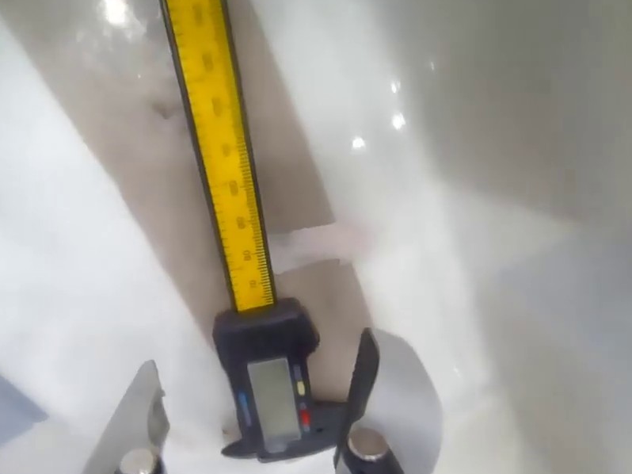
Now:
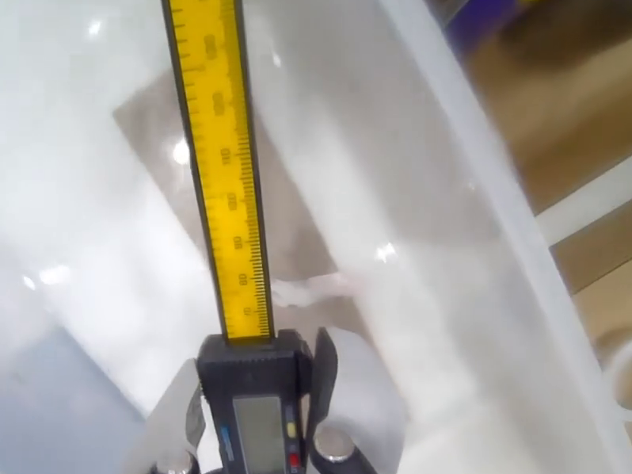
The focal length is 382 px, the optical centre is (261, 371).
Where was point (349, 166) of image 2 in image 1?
[368, 46]
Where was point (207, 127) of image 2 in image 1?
moved
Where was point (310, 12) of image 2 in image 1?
out of view
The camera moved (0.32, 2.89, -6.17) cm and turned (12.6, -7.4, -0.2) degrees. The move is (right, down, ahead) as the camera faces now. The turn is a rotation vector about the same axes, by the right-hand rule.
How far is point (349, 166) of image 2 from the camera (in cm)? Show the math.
In image 1: (368, 46)
Lens distortion: too large to triangulate
Estimated depth ≈ 17.7 cm
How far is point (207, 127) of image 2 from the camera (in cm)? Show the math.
In image 1: it moved, so can't triangulate
Estimated depth ≈ 8.8 cm
